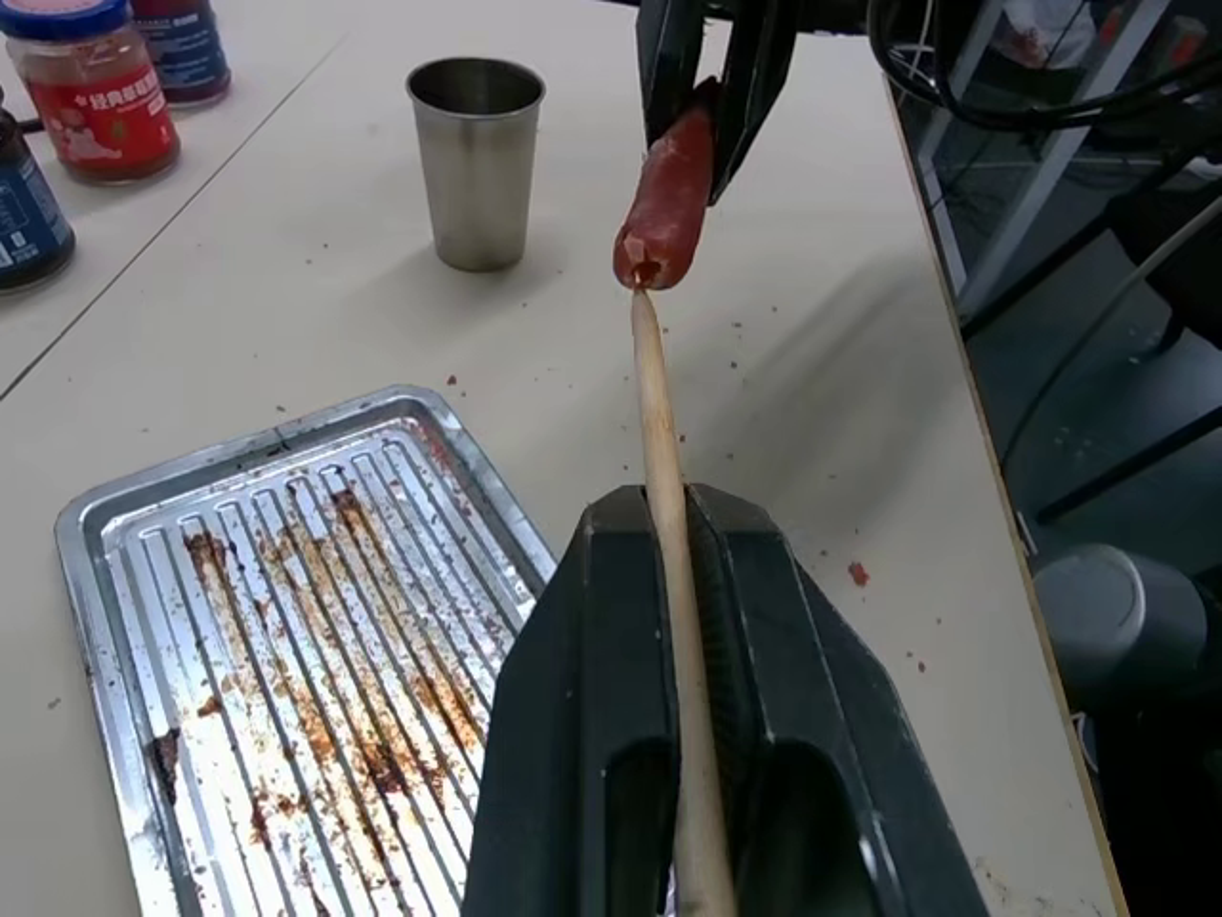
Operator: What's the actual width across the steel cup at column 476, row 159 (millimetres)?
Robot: roughly 50 millimetres
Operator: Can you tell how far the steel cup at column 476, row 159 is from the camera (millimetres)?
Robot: Depth: 334 millimetres.
